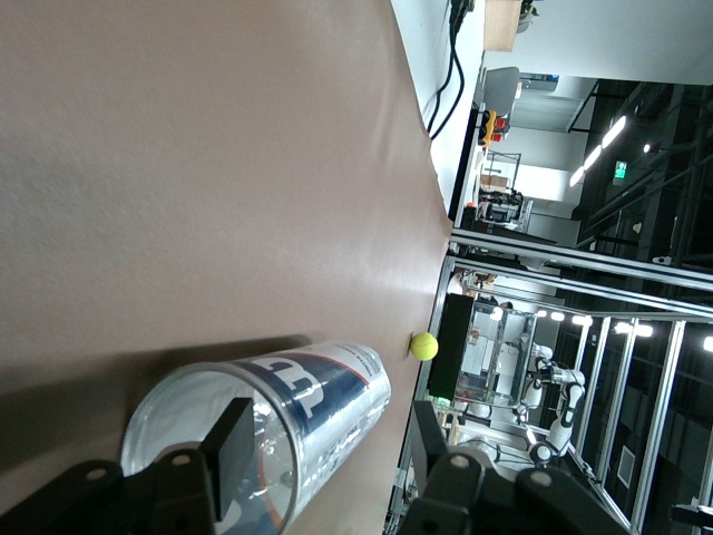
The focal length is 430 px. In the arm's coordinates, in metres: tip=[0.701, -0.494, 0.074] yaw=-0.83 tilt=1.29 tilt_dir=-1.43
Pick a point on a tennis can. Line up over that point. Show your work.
Tennis can: at (266, 430)
Where the gripper would land: (292, 423)
Error right in the picture ≈ 0.011 m (measured in the arm's xy plane; from this camera angle, the point appears left of the landing spot)
Error up in the picture ≈ -0.033 m
Picture right, in the arm's axes = (cos(yaw), sin(yaw)) = (cos(-0.83), sin(-0.83)) = (0.675, -0.738)
Picture up, in the arm's axes = (-sin(yaw), cos(yaw)) = (0.738, 0.675)
Move = error right × picture right + error up × picture up = 0.011 × (0.675, -0.738) + (-0.033) × (0.738, 0.675) = (-0.017, -0.030) m
New position = tip + move = (0.701, -0.494) + (-0.017, -0.030) = (0.684, -0.524) m
Distance to move = √((-0.017)² + (-0.030)²) = 0.034 m
Lined up to begin with (within 0.02 m)? 0.034 ≥ 0.02, so no
